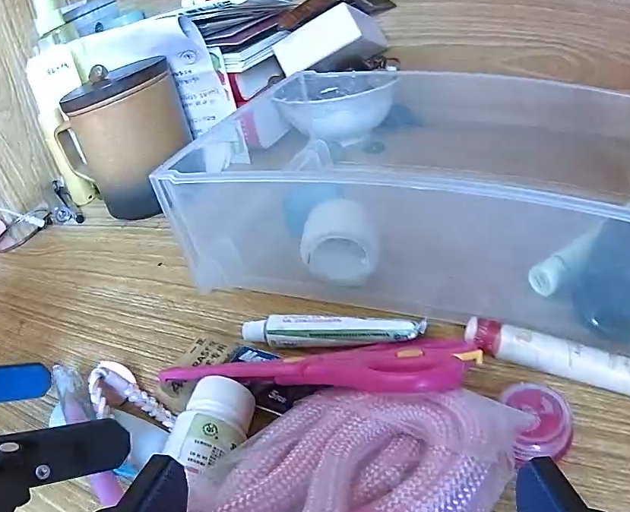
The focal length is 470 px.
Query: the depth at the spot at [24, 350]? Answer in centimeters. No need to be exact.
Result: 26
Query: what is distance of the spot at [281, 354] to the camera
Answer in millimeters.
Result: 209
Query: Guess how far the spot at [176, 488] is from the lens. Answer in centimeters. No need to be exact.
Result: 10
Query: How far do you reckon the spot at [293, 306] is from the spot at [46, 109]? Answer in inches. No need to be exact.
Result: 13
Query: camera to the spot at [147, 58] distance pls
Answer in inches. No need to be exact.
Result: 14
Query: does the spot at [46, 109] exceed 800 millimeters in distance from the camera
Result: No
